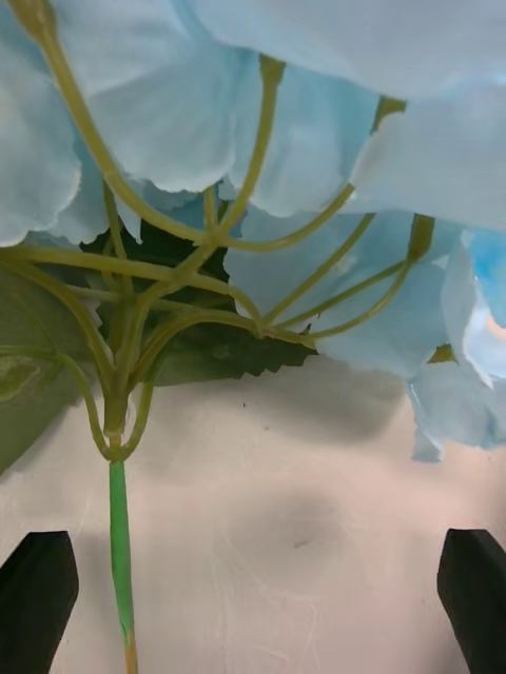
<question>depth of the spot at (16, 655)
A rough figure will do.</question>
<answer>74 mm</answer>
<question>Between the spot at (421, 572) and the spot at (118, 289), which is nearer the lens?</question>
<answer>The spot at (118, 289)</answer>
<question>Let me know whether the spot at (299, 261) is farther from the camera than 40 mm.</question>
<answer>Yes</answer>
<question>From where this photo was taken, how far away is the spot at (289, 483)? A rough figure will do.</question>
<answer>125 mm</answer>
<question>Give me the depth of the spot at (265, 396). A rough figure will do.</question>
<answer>121 mm</answer>
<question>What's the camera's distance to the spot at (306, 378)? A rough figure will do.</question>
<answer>123 mm</answer>
